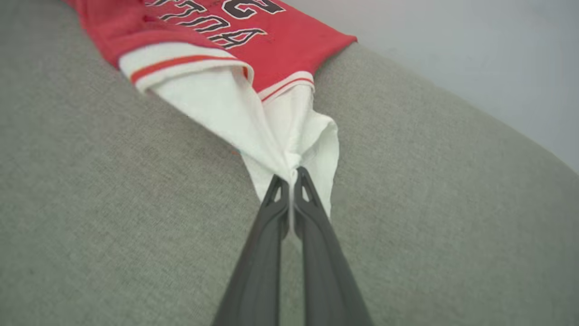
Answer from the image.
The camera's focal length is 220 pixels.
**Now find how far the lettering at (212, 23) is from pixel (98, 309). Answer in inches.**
About 10.0 inches.

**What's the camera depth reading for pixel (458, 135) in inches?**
About 8.9 inches.

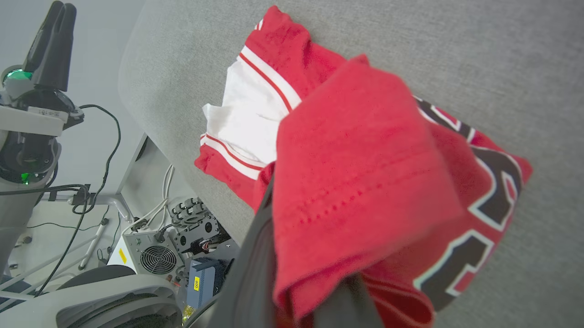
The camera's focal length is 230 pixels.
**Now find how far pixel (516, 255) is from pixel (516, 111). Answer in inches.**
About 3.3 inches.

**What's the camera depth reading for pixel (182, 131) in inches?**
About 12.2 inches.

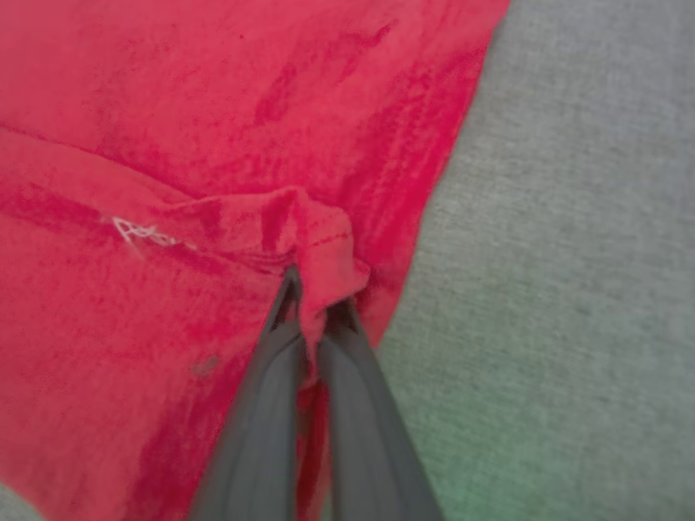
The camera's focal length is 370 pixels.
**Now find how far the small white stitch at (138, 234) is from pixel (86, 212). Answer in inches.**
About 0.7 inches.

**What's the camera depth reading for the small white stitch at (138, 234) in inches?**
About 3.8 inches.

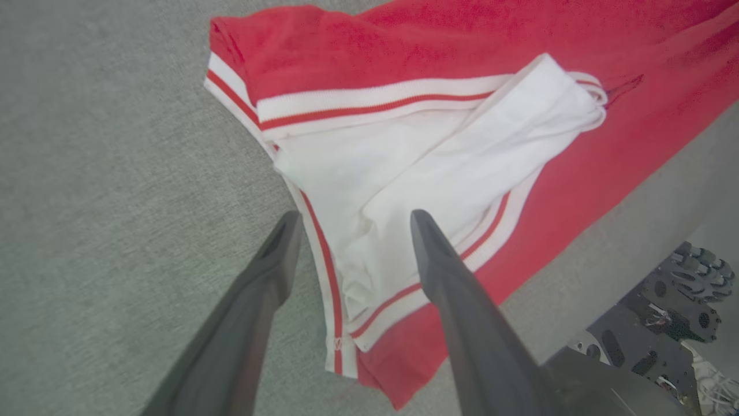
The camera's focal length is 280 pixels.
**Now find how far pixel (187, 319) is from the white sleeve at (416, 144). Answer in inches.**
About 5.3 inches.

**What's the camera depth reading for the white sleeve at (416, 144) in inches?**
About 5.3 inches.

